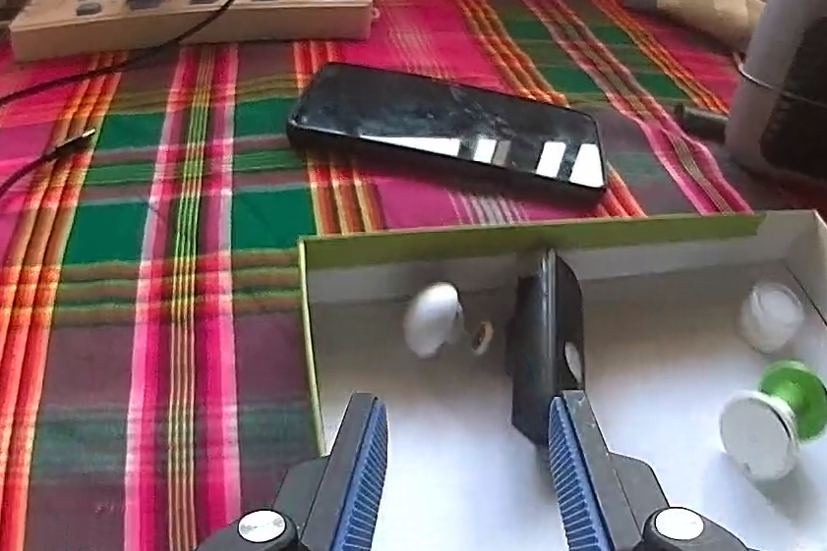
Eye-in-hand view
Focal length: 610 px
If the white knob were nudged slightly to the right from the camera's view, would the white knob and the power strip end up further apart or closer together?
further apart
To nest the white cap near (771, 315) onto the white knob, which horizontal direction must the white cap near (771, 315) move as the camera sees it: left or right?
left
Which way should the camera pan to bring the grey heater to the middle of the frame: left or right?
right
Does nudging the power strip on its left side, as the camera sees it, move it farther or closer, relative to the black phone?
closer
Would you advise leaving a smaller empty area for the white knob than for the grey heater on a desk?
yes
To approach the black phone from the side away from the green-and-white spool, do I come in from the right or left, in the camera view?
left
